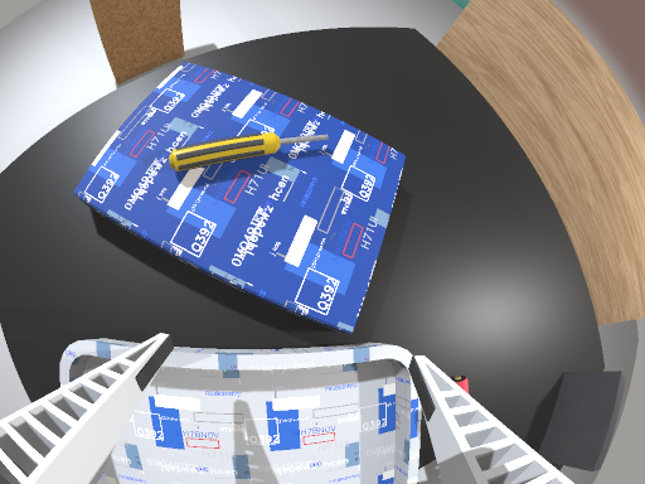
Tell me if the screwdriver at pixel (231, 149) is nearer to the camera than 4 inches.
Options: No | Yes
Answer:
No
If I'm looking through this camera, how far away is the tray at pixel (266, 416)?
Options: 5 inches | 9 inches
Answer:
5 inches
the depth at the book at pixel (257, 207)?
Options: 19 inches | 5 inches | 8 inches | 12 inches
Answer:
5 inches
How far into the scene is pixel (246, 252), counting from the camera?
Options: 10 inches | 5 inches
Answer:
5 inches
